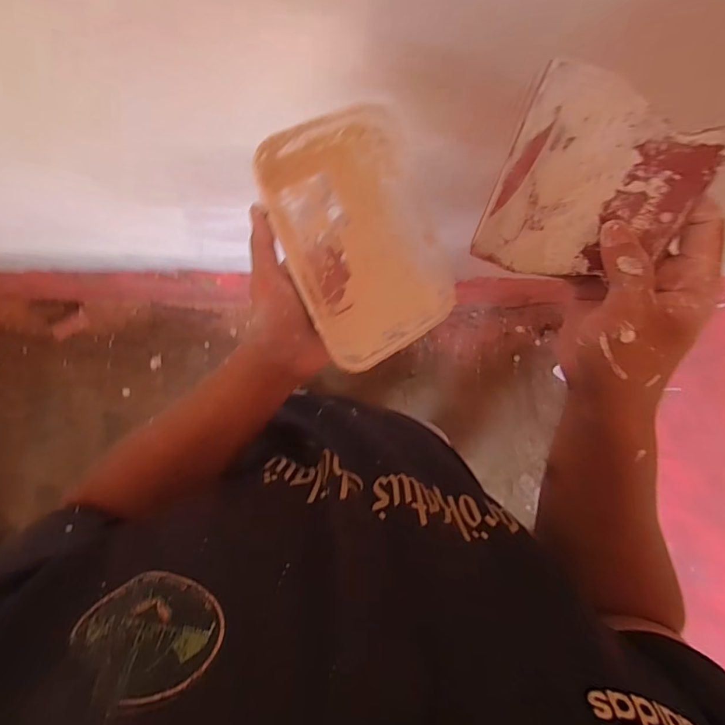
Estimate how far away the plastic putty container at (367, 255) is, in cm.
34.3
